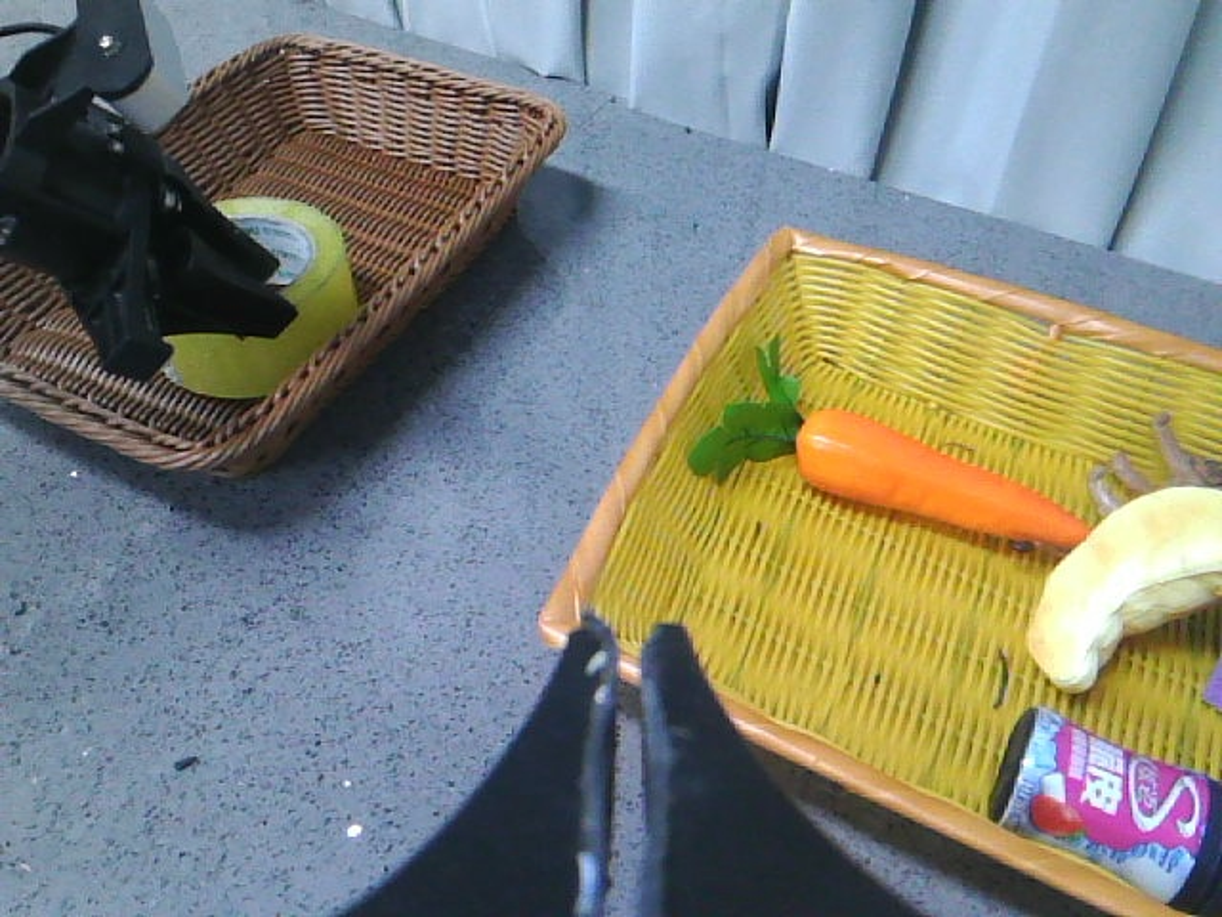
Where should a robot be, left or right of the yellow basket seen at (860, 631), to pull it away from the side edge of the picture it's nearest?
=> left
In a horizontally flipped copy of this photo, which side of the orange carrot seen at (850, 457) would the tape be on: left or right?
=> right
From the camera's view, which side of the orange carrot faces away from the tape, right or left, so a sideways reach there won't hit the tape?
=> right
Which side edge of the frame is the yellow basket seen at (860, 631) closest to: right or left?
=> right
